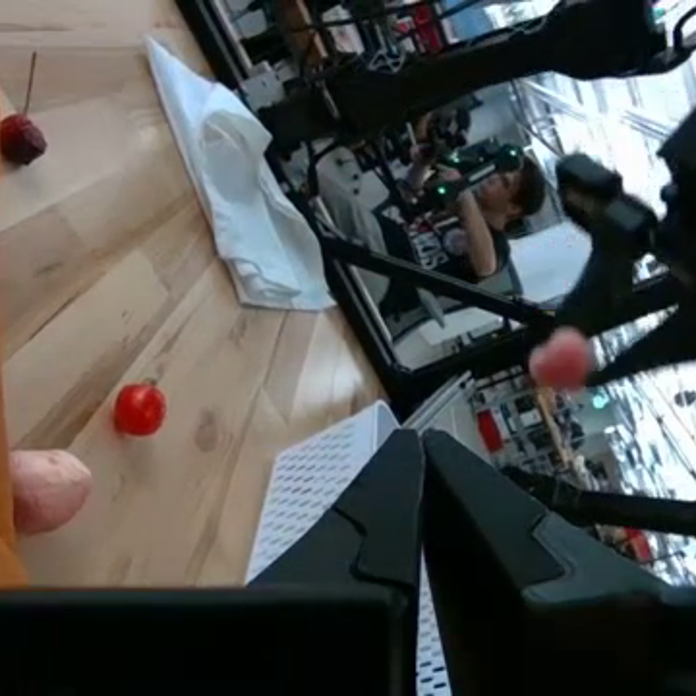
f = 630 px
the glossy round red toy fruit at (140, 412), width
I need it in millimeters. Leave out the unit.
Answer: 23
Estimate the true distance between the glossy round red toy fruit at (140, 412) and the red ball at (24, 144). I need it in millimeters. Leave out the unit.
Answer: 141
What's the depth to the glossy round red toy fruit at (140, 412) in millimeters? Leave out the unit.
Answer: 301
